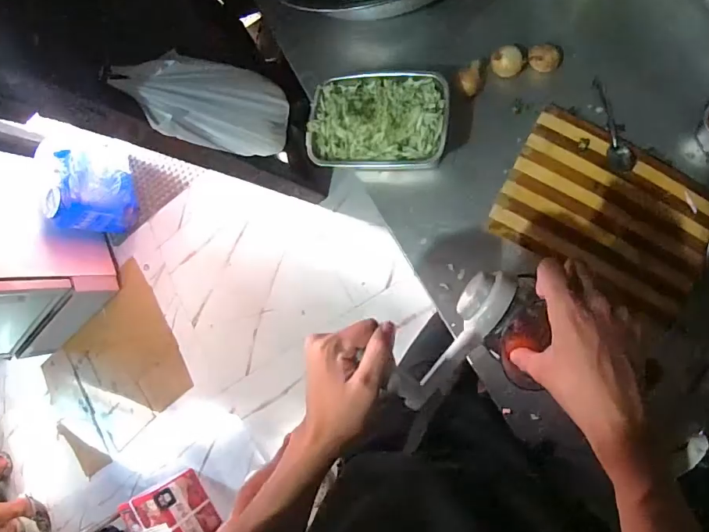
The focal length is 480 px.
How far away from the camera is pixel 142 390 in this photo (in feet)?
6.339

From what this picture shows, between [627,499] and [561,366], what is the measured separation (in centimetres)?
12.0

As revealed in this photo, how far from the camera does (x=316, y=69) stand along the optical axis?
0.819 meters

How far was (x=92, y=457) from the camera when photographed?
81.08 inches

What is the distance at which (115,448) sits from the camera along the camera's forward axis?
2.047 meters

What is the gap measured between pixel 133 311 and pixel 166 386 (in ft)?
1.116

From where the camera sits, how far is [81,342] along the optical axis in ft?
6.641

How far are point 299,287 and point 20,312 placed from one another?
1.213 m

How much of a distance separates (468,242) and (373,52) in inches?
14.99

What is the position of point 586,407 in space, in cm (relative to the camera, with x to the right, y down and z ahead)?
(16.4, 10.2, 30.5)

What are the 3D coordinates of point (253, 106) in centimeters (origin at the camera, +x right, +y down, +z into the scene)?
(-20.1, -29.7, 86.0)

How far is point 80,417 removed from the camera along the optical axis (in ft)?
6.883

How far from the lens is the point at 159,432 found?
1.914m

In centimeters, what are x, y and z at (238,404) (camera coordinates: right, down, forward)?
(-45.8, 51.1, 175.0)

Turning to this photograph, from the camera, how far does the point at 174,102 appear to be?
76.0 cm

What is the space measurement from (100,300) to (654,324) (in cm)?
201.3

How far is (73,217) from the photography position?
63.11 inches
